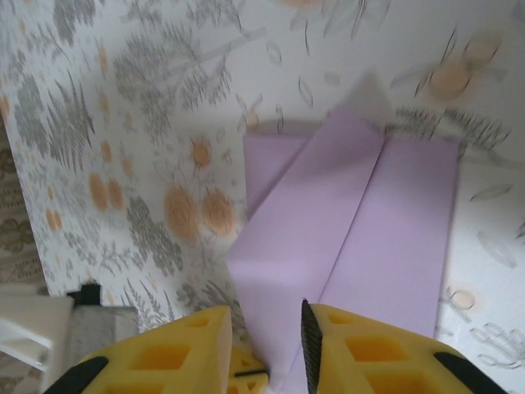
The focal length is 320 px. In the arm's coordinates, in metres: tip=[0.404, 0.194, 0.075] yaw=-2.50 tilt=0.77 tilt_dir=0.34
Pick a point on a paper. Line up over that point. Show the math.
Paper: pixel (361, 230)
Going straight down, the gripper lands at: (363, 254)
Gap right in the picture ≈ -0.001 m
Gap up in the picture ≈ 0.010 m
Picture right, in the arm's axes = (cos(yaw), sin(yaw)) = (cos(-2.50), sin(-2.50)) = (-0.801, -0.598)
Picture up, in the arm's axes = (-sin(yaw), cos(yaw)) = (0.598, -0.801)
Move = gap right × picture right + gap up × picture up = -0.001 × (-0.801, -0.598) + 0.010 × (0.598, -0.801) = (0.007, -0.007) m
New position = tip + move = (0.404, 0.194) + (0.007, -0.007) = (0.411, 0.187) m
Distance to move = √(0.007² + (-0.007)²) = 0.010 m
Lined up before the move (within 0.02 m)? 0.010 < 0.02, so yes
